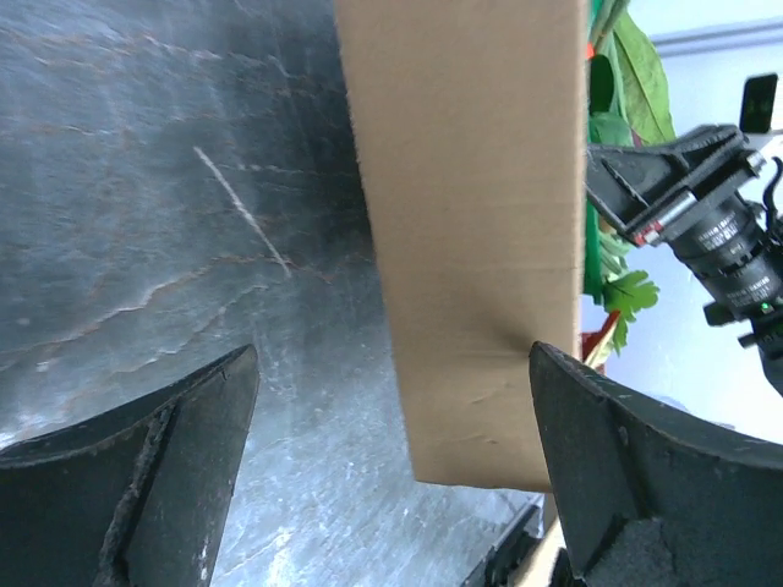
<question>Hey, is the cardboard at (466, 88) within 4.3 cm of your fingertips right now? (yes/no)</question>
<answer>No</answer>
